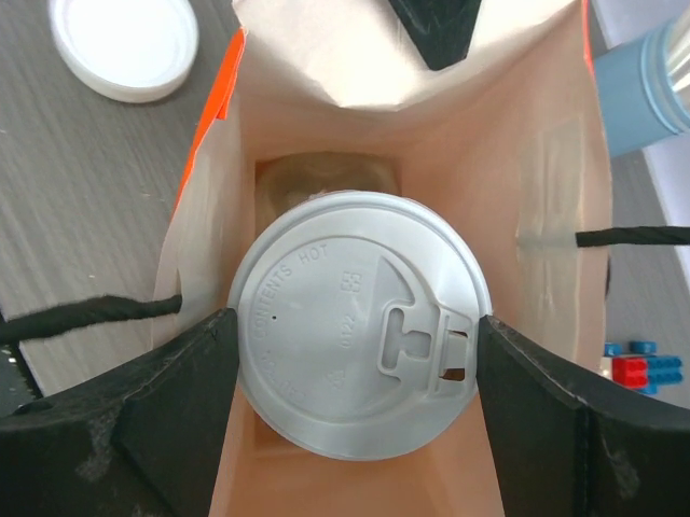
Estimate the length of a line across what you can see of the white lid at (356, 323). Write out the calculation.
Actual span ≈ 8.3 cm
Opposite edges: (331, 457), (381, 193)
Span in the image = sqrt((381 - 331)^2 + (457 - 193)^2) = 269 px
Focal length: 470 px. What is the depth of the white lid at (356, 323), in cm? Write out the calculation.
Distance from the camera = focal length * actual span / span in the image = 470 * 8.3 / 269 = 14.5 cm
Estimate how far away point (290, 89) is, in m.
0.15
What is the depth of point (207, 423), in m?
0.11
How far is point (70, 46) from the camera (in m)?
0.31
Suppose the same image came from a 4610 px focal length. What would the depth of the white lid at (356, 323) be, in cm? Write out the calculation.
Distance from the camera = focal length * actual span / span in the image = 4610 * 8.3 / 269 = 142.2 cm
